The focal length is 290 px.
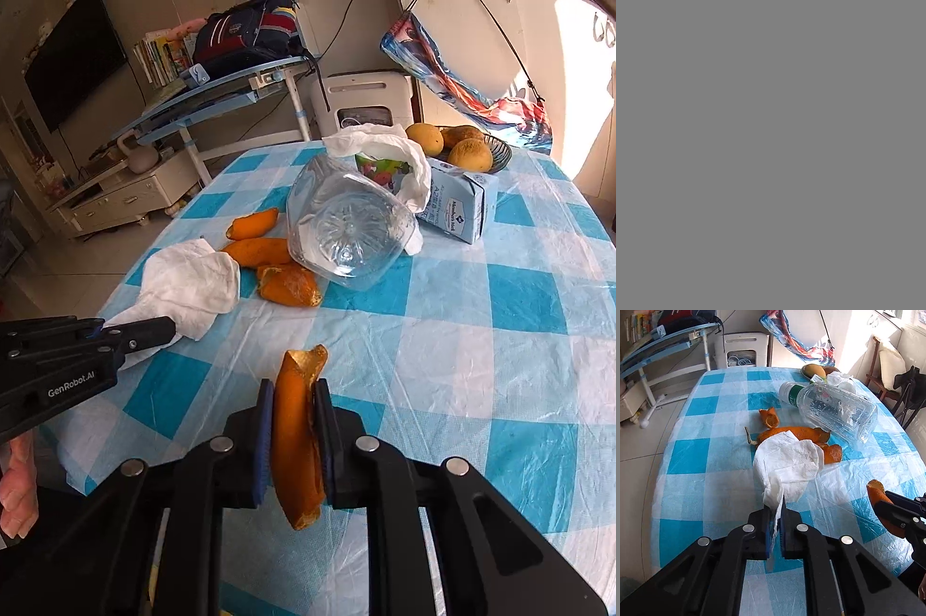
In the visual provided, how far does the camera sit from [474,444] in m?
0.111

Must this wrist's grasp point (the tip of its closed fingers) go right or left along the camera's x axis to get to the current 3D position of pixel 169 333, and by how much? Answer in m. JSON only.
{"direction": "left", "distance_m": 0.081}

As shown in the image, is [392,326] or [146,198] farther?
[146,198]

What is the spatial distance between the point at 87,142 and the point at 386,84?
84.82 inches

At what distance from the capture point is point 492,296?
0.162m

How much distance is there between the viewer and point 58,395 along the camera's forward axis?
0.080m

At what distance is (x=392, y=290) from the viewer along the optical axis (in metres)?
0.186

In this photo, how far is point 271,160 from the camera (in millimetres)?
389

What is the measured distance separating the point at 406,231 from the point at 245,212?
20.7 cm

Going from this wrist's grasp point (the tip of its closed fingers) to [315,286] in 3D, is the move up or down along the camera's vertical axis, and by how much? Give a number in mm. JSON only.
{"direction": "up", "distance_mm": 54}

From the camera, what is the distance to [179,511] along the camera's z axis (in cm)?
4.7

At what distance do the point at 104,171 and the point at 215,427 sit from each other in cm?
177.8

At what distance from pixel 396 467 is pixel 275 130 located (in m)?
1.439

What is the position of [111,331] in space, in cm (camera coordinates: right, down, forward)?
(-10.8, 1.2, 13.4)

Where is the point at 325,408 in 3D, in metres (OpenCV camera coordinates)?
(0.006, 0.033, 0.092)

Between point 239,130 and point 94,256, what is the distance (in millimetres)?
1212

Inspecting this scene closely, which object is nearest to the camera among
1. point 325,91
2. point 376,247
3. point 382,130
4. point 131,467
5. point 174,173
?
point 131,467

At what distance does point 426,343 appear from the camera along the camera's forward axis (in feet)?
0.508

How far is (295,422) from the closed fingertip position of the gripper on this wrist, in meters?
0.025

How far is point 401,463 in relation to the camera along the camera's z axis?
6.5 centimetres

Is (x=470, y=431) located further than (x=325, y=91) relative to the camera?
No

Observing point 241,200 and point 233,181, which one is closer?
point 241,200

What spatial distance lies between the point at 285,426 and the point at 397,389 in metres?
0.068

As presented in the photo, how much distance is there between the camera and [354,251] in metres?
0.154

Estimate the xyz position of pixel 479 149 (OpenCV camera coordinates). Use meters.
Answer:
(0.180, -0.165, 0.232)

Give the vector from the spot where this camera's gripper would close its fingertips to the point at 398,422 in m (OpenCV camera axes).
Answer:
(0.050, 0.015, 0.002)

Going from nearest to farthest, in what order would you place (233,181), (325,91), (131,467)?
(131,467) < (233,181) < (325,91)
